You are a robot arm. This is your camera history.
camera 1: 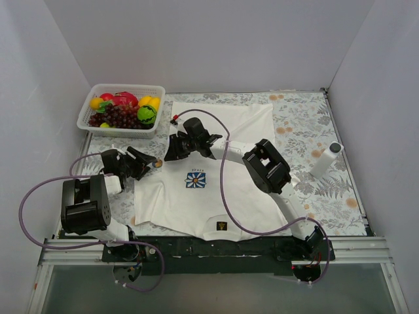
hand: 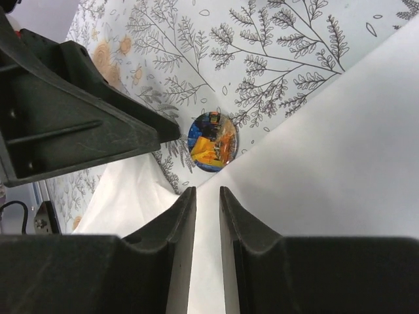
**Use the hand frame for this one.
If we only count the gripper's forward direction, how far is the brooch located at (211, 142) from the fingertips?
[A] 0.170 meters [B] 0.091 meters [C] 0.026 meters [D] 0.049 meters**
D

